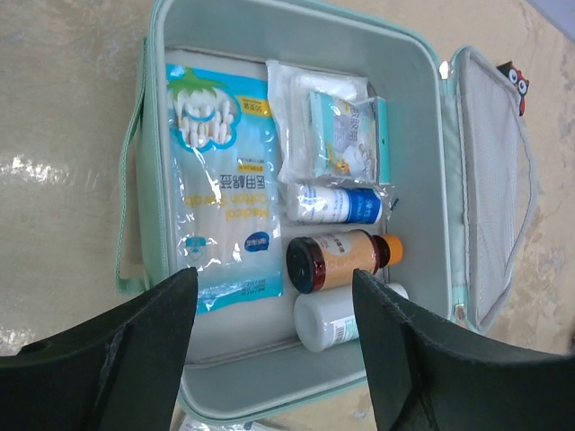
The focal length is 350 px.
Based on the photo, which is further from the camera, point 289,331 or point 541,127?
point 541,127

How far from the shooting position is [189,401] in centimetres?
18.4

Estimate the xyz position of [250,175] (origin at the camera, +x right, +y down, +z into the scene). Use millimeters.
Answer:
(-33, -32, 265)

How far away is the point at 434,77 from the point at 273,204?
16.4cm

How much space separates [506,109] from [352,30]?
23.0 centimetres

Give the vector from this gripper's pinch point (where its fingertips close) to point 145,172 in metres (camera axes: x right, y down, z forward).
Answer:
(-0.076, -0.051, 0.052)

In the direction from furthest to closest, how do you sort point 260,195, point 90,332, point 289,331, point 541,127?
point 541,127, point 289,331, point 260,195, point 90,332

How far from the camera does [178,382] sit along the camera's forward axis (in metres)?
0.12

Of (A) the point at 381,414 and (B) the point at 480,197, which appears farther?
(B) the point at 480,197

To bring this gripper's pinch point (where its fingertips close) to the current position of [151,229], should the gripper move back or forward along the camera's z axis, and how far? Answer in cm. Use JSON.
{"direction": "forward", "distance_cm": 5.2}

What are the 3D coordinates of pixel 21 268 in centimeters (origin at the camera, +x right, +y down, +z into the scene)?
(-16.9, 3.1, 21.5)

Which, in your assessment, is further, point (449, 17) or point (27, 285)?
point (449, 17)

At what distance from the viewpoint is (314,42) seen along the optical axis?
26.1 cm

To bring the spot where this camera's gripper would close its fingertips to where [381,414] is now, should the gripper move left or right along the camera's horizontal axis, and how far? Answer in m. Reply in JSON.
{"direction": "right", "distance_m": 0.035}

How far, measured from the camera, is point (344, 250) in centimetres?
27.3

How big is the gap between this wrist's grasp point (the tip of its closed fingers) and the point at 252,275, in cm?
12.6

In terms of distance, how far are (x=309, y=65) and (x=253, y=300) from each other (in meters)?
0.20

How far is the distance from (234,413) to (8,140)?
0.700ft

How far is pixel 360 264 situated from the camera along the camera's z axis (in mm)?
278

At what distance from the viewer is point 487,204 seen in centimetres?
32.2

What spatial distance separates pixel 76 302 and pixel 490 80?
1.303 ft

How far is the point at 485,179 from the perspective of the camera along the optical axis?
317 mm

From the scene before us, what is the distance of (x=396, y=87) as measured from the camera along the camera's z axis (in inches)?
12.14

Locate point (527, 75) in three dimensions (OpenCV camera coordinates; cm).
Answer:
(33.6, -20.4, 49.5)

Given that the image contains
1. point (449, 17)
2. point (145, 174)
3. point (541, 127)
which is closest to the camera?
point (145, 174)

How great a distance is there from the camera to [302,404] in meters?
0.21

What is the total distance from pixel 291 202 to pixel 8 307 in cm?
19.7
